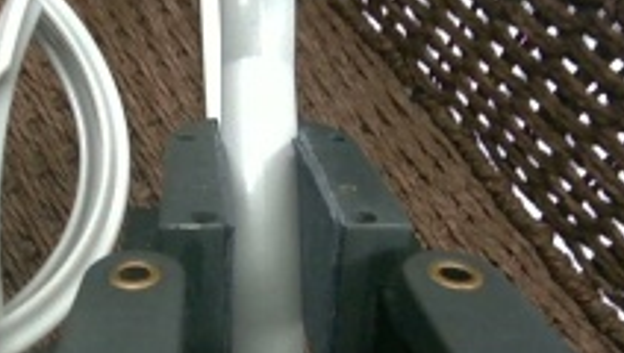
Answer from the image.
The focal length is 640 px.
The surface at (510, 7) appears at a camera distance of 9.3 inches.
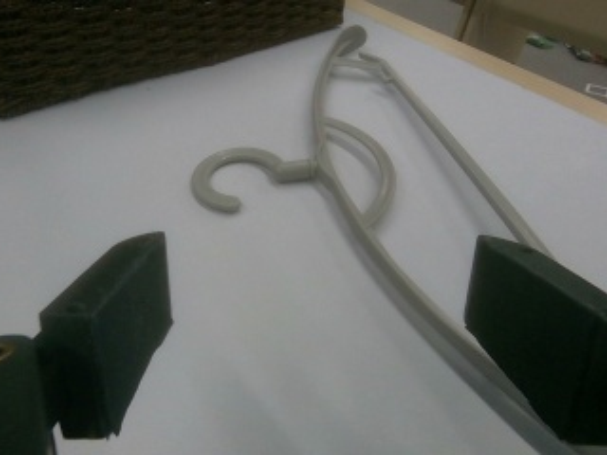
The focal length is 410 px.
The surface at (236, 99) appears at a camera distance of 13.9 inches.
